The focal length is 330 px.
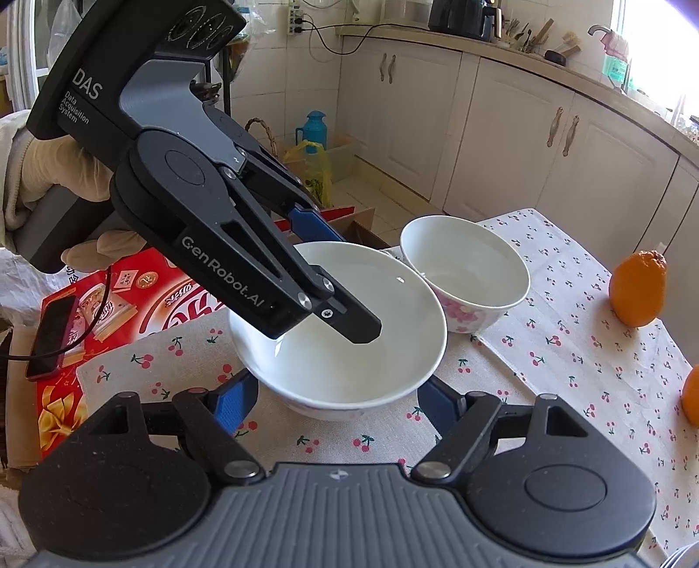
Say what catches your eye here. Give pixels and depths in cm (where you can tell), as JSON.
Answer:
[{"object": "phone", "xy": [50, 331]}, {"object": "red carton", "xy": [109, 306], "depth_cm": 41.5}]

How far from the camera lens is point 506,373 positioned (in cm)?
22.5

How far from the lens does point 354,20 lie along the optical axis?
118.2cm

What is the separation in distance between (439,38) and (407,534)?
1.375 metres

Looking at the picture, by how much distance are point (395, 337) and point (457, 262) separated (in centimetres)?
14.3

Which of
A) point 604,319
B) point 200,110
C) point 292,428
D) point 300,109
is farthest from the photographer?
point 300,109

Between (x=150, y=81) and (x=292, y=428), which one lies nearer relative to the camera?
(x=150, y=81)

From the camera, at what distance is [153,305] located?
0.420 m

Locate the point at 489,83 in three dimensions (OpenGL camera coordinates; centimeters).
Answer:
(51.9, 74.8, -85.1)

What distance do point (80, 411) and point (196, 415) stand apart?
14.14 inches

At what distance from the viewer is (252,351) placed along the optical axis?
5.21 inches

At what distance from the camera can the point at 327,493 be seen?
0.049 m

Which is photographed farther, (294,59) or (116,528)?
(294,59)

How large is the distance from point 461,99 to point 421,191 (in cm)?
47.3

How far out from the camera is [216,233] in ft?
0.285

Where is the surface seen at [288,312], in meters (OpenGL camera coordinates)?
(-0.016, -0.004, -0.105)

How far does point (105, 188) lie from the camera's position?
10.0 cm

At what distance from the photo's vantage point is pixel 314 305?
0.124 metres
